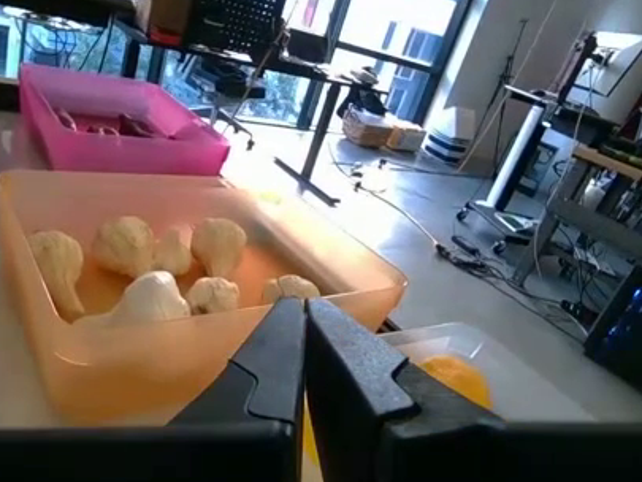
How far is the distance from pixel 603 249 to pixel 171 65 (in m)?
3.059

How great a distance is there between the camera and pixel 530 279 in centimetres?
328.3

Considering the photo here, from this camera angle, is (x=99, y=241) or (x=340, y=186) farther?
(x=340, y=186)

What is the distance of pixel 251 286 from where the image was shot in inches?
17.17

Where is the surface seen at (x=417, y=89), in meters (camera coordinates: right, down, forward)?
(0.984, -1.568, 5.437)

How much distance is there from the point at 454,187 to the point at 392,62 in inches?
53.56

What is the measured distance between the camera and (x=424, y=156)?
5.534 metres

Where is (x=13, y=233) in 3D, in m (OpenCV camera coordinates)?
(-0.181, -0.004, 0.284)

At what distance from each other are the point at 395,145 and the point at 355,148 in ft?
1.976

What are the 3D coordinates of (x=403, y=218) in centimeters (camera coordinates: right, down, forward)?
(55.5, -16.0, 363.5)

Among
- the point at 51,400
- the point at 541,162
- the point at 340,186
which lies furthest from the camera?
the point at 541,162

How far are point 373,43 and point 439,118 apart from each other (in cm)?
113.9

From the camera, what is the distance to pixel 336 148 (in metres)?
4.781

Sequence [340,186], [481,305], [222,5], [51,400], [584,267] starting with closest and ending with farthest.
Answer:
[51,400], [222,5], [481,305], [584,267], [340,186]

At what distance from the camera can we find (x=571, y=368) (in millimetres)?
2409

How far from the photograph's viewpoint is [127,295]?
30.1 cm

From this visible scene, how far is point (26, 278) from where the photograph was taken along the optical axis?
9.89 inches

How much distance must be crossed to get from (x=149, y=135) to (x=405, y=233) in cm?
283.5

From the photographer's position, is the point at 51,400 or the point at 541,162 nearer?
the point at 51,400

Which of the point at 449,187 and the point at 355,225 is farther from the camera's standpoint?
the point at 449,187

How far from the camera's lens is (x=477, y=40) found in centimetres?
516.3

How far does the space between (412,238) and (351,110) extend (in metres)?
2.145

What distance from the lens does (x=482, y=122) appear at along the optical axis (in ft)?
18.559
